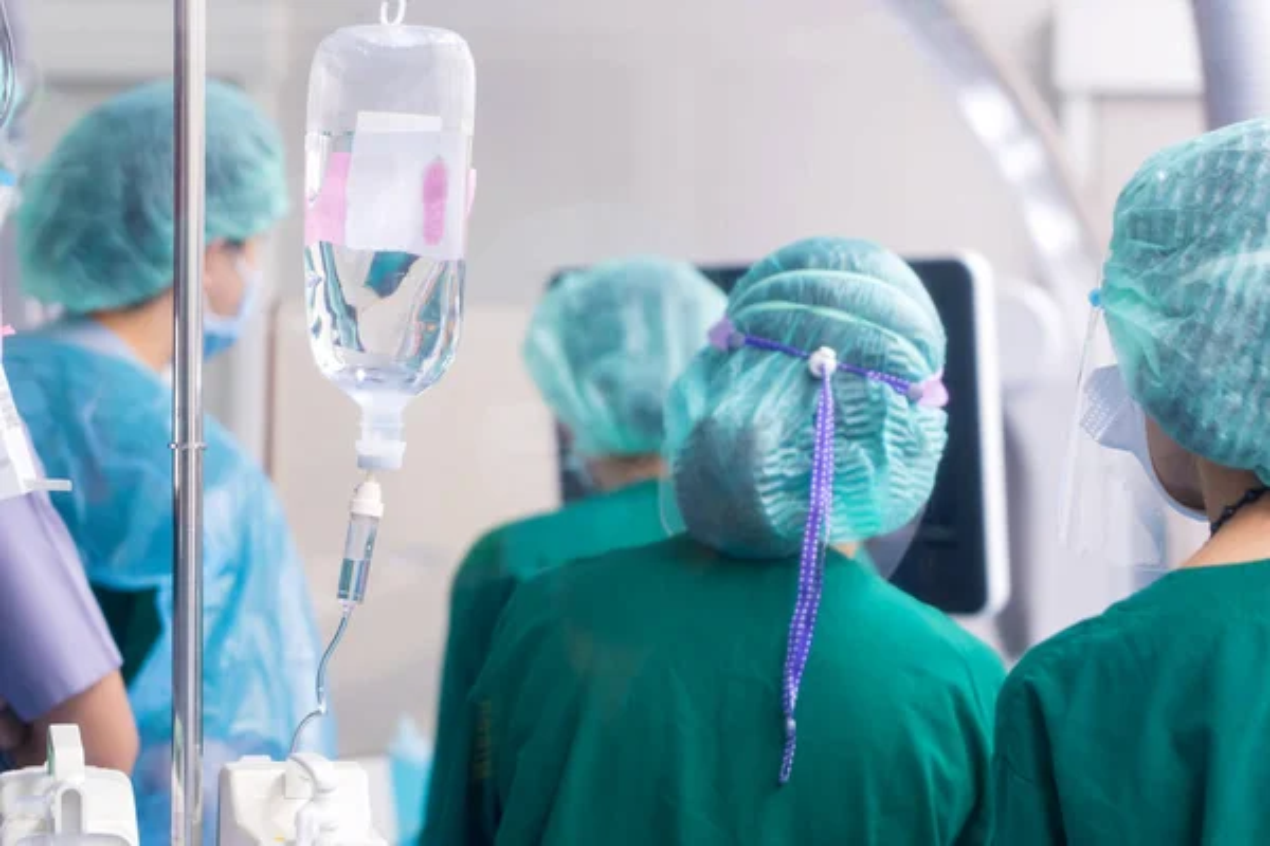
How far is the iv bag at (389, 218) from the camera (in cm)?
211.6
